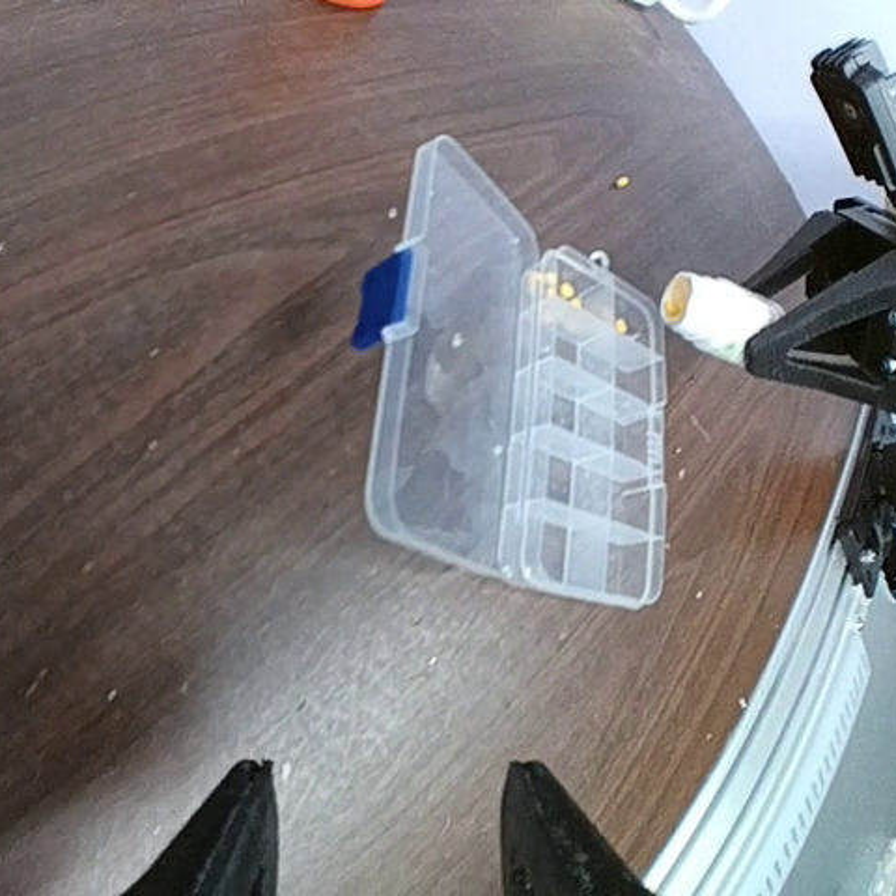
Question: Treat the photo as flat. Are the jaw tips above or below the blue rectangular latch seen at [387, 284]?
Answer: below

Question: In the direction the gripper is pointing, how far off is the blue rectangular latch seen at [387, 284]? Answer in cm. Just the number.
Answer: 10.4

